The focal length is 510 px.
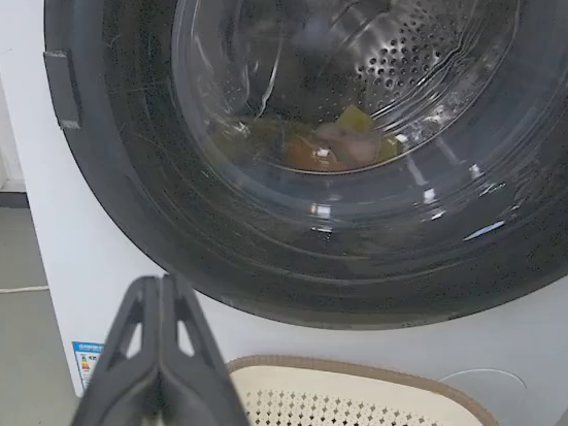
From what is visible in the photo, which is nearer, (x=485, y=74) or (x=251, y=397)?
(x=485, y=74)

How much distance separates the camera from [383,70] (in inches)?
18.19

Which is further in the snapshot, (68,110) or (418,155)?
(418,155)

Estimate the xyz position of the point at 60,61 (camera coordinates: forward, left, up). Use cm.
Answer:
(37.3, 17.1, 11.9)

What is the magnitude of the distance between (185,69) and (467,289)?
314 millimetres

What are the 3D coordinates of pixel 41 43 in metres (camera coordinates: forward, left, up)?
(0.392, 0.196, 0.140)

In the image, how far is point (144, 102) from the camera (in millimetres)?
417

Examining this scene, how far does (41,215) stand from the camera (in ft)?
1.567

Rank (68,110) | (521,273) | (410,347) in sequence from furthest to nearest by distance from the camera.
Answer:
(410,347) → (521,273) → (68,110)

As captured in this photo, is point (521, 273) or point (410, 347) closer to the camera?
point (521, 273)

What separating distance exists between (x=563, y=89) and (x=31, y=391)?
2.335 feet

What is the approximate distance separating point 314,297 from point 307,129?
0.157m

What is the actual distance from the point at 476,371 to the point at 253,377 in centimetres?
24.9

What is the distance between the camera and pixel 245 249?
47.3 cm

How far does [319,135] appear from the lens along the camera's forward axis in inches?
19.27

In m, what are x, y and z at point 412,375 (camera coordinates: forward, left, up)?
(0.573, -0.137, -0.178)

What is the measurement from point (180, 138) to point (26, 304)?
0.571 meters

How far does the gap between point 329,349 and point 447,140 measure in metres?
0.254

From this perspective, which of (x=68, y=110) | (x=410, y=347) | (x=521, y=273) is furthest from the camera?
(x=410, y=347)

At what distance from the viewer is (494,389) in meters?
0.623

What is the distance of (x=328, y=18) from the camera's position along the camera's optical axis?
1.434 ft

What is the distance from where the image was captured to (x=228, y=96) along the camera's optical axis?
460 millimetres

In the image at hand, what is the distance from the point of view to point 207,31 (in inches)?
16.71
